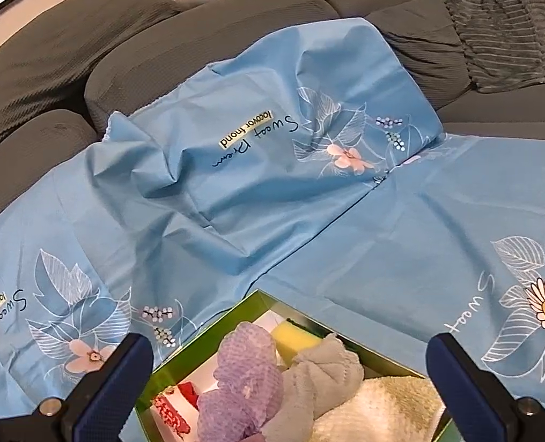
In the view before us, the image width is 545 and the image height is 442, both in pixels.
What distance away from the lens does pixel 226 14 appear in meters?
0.687

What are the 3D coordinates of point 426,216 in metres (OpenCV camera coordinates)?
(0.219, -0.008, 0.435)

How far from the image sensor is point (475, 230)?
344 mm

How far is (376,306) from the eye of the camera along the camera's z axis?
0.349 metres

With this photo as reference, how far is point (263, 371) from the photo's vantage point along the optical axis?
9.25 inches

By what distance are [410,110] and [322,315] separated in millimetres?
417

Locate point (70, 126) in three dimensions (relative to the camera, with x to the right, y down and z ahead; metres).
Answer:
(-0.407, -0.196, 0.554)

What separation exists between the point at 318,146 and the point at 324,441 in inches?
18.86

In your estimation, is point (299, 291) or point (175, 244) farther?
point (175, 244)

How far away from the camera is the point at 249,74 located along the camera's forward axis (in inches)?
23.02

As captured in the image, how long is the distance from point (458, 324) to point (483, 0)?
3.678ft

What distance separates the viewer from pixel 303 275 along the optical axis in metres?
0.475

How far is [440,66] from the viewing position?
0.780m

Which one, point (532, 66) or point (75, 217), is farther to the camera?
point (532, 66)

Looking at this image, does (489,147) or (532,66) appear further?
(532,66)

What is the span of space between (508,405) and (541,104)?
2.838 feet

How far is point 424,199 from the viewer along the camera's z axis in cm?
46.9

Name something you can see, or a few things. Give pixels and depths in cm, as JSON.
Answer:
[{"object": "striped grey blanket", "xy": [506, 32], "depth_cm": 72.0}, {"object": "grey sofa", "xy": [142, 32], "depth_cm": 62.9}]
